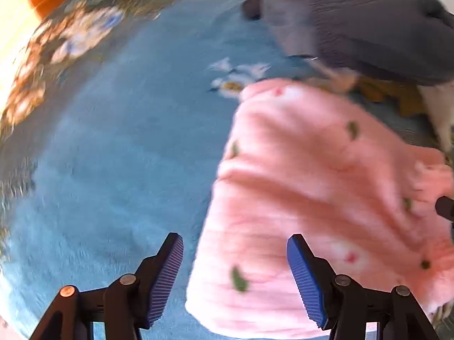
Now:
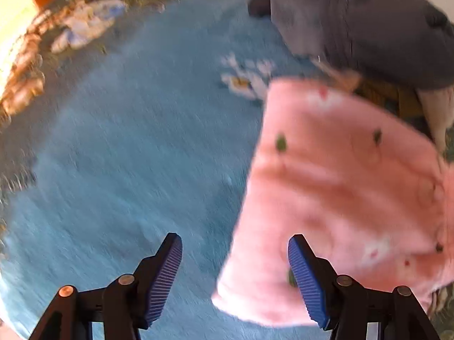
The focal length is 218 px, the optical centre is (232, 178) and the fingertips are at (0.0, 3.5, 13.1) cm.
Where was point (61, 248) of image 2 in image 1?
[58, 252]
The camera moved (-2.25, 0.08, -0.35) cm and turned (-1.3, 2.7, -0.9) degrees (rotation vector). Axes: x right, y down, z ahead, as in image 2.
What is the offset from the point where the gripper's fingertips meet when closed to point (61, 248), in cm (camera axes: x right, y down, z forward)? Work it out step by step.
Match in image 1: (58, 252)
Lens distortion: too large to triangulate
Estimated depth ≈ 19.2 cm
Right of the camera ≈ -20.5 cm
Down from the camera ≈ 8.5 cm
Offset = (right, down, depth) - fingertips = (-20.5, 8.5, 19.2) - (0.0, 3.5, 13.1) = (-20.5, 5.0, 6.1) cm
Would the fingertips close on that exact spot? no
